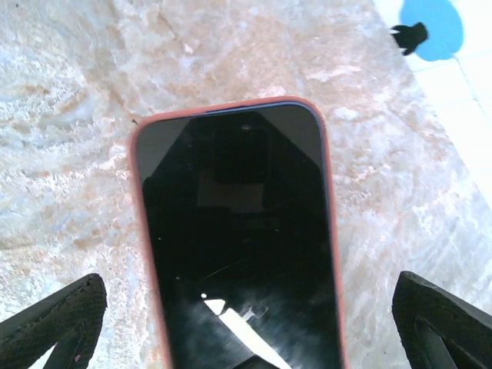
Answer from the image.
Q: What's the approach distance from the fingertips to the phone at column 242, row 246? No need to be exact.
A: approximately 0.02 m
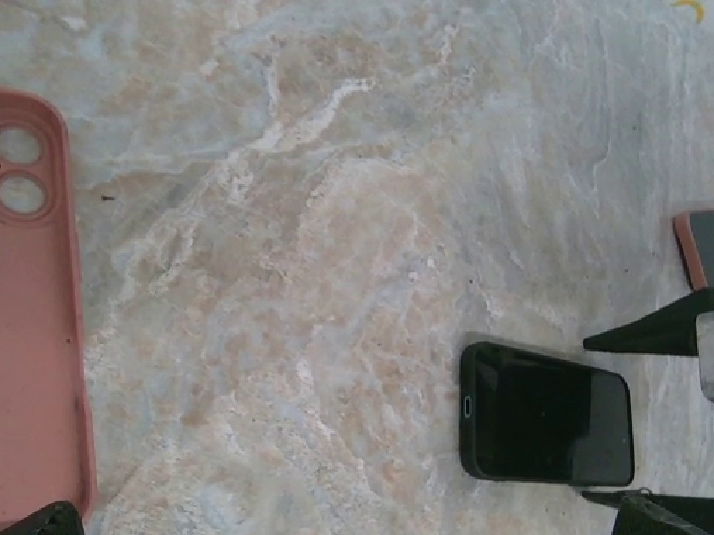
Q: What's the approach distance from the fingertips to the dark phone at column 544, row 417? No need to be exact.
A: approximately 0.19 m
